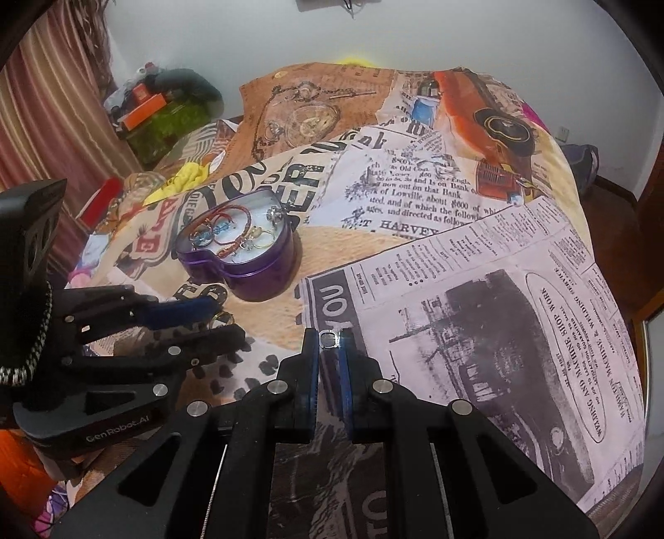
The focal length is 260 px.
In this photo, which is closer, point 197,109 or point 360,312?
point 360,312

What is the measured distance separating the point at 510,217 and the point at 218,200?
0.33 metres

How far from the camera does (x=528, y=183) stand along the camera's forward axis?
8.05 inches

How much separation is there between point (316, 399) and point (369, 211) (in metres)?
0.17

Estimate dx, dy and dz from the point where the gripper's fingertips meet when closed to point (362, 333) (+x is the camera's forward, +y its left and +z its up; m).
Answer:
(0.017, -0.021, 0.001)

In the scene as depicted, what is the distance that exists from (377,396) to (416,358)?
2.63 inches

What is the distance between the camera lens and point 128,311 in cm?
12.6

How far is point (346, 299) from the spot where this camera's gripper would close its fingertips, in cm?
4.3

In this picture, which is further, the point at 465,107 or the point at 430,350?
the point at 465,107

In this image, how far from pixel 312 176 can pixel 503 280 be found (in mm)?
202

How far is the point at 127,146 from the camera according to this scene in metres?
1.21

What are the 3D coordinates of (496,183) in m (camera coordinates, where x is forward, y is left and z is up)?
(0.202, -0.173, 0.091)

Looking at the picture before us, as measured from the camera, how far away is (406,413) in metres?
0.06

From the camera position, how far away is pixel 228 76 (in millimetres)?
1148

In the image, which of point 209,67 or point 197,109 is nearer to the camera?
point 209,67

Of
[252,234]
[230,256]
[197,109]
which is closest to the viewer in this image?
[230,256]

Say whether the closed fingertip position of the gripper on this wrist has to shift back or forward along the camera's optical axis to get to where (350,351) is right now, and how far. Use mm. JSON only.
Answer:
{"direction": "back", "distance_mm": 31}

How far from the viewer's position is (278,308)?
0.17m

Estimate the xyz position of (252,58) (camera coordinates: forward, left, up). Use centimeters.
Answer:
(103.0, 40.4, 122.4)

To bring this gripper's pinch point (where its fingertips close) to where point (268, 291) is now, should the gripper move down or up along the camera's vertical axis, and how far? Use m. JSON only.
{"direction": "up", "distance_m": 0.024}

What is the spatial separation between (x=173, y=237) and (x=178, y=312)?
6.82 inches

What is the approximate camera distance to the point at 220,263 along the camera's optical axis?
6.50 inches

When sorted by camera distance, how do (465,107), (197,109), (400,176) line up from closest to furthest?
1. (400,176)
2. (465,107)
3. (197,109)

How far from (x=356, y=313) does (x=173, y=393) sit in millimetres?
112

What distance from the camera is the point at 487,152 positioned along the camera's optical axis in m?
0.37

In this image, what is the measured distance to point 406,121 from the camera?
33.8 centimetres

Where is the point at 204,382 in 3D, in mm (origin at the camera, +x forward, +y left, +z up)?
(135, 73, -66)
